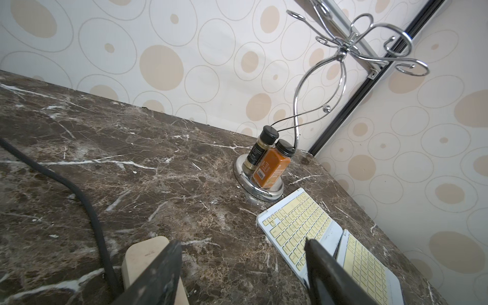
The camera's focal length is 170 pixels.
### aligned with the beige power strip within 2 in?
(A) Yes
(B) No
B

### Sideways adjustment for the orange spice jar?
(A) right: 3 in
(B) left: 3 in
A

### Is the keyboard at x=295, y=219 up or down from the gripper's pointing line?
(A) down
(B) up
A

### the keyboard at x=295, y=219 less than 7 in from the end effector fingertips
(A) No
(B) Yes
A

